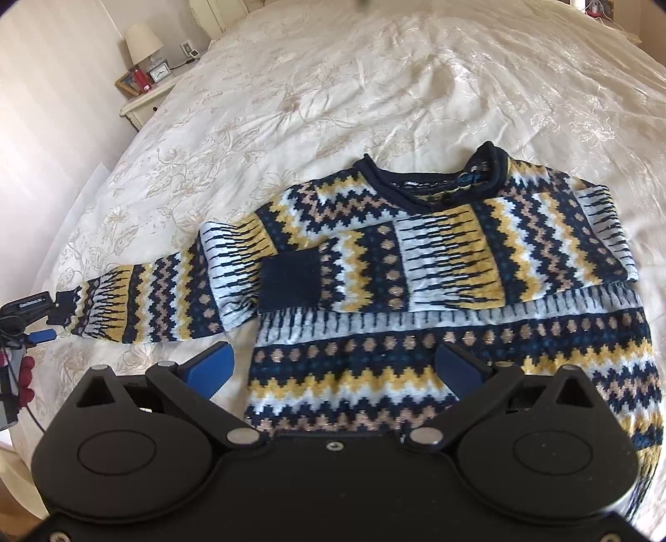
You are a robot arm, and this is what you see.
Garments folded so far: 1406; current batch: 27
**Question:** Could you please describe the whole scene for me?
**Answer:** A patterned sweater in navy, yellow, white and brown lies on a bed with a cream, floral-patterned cover, with one sleeve stretched out and the other folded across the chest. A black gripper with blue fingertips is in the foreground, and part of another device is at the left edge. A small bedside table with a lamp and a few items stands in the background.

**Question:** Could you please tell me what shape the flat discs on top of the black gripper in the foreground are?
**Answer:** They are round.

**Question:** I want to know how far the bed seen at (x=374, y=84) is from the outstretched sleeve seen at (x=158, y=300). In inches, please.
**Answer:** around 19.8in

**Question:** If I'm looking through this camera, how far away is the bed seen at (x=374, y=84), in inches?
**Answer:** around 19.4in

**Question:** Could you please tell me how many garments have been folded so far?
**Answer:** So far, 1406 garments have been folded.

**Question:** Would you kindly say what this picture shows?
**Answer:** It shows a patterned sweater laid out on a bed, partly folded, with robotic gripper parts in view.

**Question:** Looking at this photo, what's the depth of the outstretched sleeve seen at (x=158, y=300), in inches?
**Answer:** around 13.1in

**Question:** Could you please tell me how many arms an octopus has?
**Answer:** An octopus has eight arms.

**Question:** Is it the spot at pixel (x=388, y=66) or the spot at pixel (x=466, y=167) that's closer to the camera?
**Answer:** the spot at pixel (x=466, y=167)

